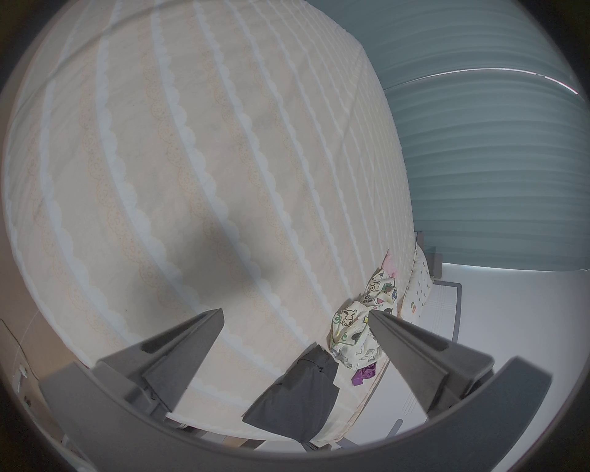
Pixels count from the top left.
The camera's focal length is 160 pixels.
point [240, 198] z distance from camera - 17.7cm.
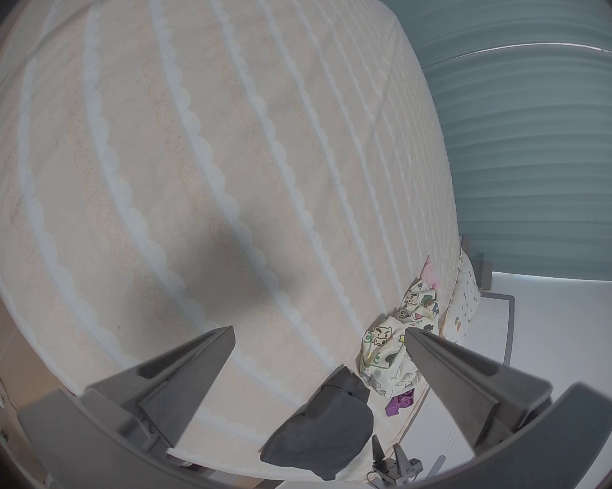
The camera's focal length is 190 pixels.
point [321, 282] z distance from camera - 24.3cm.
